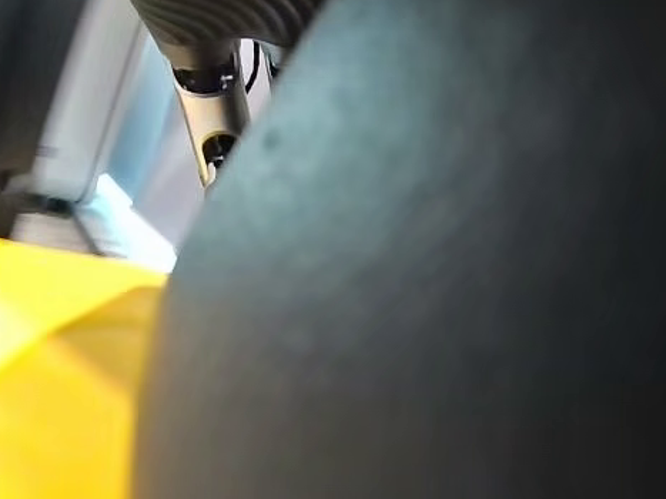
The camera depth at pixel x=295, y=247 is 5.5 centimeters.
The camera depth at pixel x=287, y=126 is 6.5 centimeters.
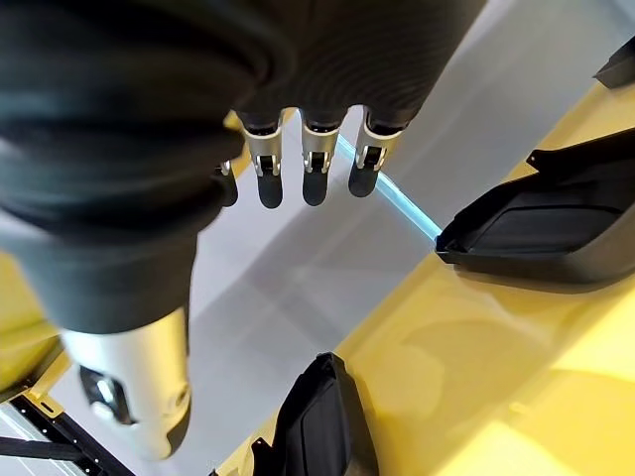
The camera depth at pixel x=159, y=344 is 7.1 centimeters.
The camera depth at pixel x=477, y=277 is 28.5 centimeters.
